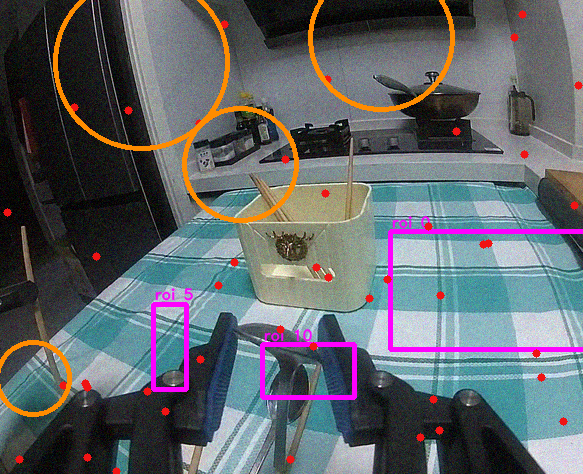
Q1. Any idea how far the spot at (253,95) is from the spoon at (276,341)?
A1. ~142.7 cm

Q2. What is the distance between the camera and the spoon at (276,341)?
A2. ~9.9 cm

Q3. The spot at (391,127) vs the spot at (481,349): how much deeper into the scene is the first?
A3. ~91.3 cm

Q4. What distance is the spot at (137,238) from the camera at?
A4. ~110.0 cm

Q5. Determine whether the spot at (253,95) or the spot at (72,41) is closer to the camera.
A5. the spot at (72,41)

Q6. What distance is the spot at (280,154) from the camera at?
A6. ~97.9 cm

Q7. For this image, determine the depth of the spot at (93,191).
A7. ~110.2 cm

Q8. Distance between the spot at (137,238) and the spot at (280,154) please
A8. ~66.2 cm

